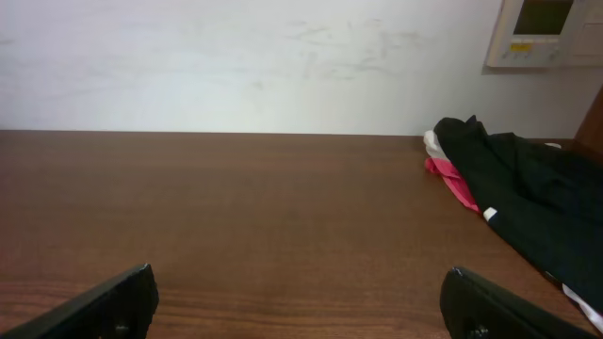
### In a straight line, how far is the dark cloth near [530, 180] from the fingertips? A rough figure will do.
44cm.

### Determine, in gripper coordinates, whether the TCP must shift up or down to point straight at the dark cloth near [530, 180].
Down.

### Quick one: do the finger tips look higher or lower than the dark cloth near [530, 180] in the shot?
Lower.

